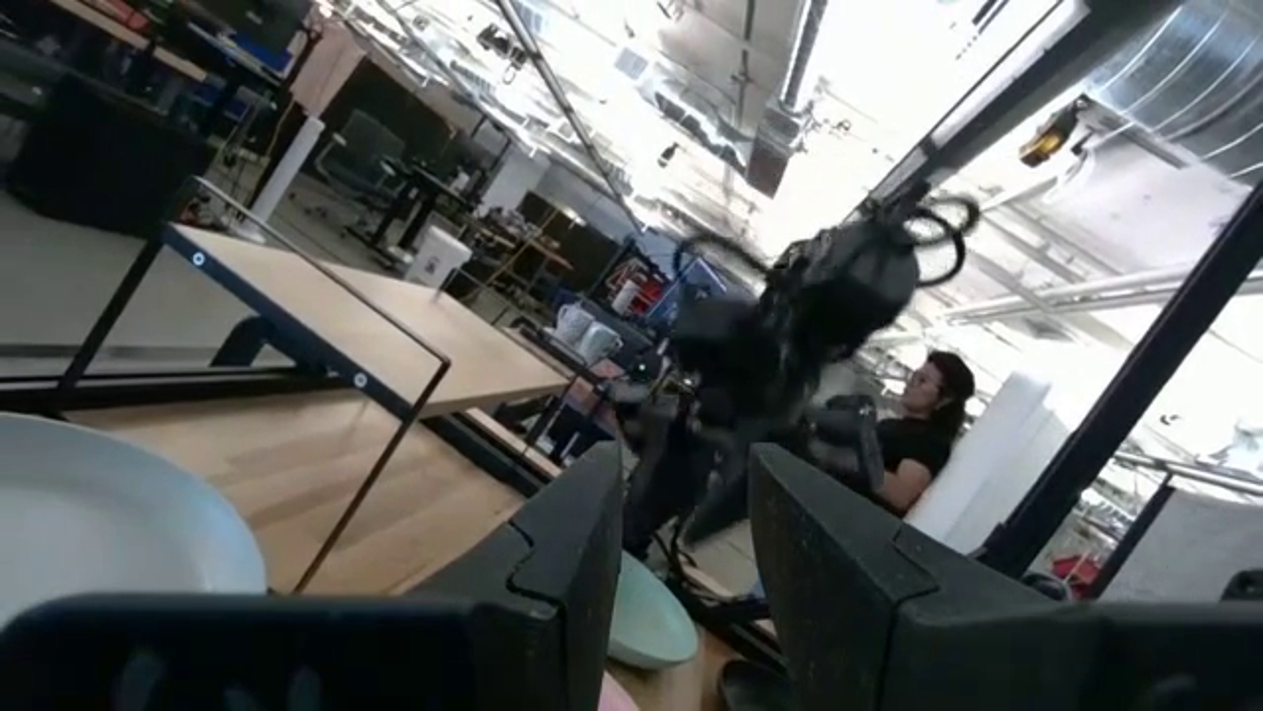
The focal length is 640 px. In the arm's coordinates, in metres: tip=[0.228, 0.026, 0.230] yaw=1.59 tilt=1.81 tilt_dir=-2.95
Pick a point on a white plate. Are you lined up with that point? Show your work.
White plate: pixel (115, 522)
Spot straight below the gripper: below the picture
Error right in the picture ≈ -0.206 m
Error up in the picture ≈ 0.244 m
Picture right, in the arm's axes = (cos(yaw), sin(yaw)) = (cos(1.59), sin(1.59)) = (-0.019, 1.000)
Picture up, in the arm's axes = (-sin(yaw), cos(yaw)) = (-1.000, -0.019)
Move = error right * picture right + error up * picture up = -0.206 * (-0.019, 1.000) + 0.244 * (-1.000, -0.019) = (-0.240, -0.211) m
Goal = tip + move = (0.228, 0.026) + (-0.240, -0.211) = (-0.012, -0.185) m
Distance to move = sqrt((-0.240)^2 + (-0.211)^2) = 0.320 m
Lined up (within 0.02 m)? 0.320 >= 0.02, so no
